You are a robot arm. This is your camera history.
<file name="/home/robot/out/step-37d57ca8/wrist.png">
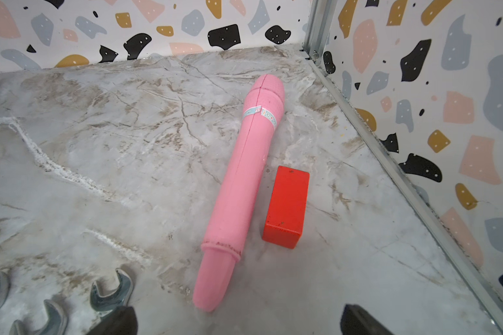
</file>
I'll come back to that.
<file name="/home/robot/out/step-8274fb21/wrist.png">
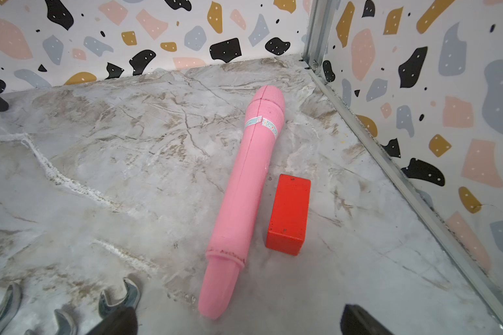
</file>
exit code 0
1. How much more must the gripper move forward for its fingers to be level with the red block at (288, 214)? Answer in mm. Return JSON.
{"estimate_mm": 88}
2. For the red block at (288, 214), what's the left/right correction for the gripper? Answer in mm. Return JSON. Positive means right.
{"right_mm": 37}
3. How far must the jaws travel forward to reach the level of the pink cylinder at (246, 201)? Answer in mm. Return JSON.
{"estimate_mm": 95}
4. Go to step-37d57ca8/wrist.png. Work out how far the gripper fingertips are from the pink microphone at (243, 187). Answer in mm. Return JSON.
{"estimate_mm": 99}
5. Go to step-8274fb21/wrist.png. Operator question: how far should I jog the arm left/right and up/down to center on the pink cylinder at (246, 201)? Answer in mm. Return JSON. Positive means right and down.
{"right_mm": 4, "down_mm": -1}
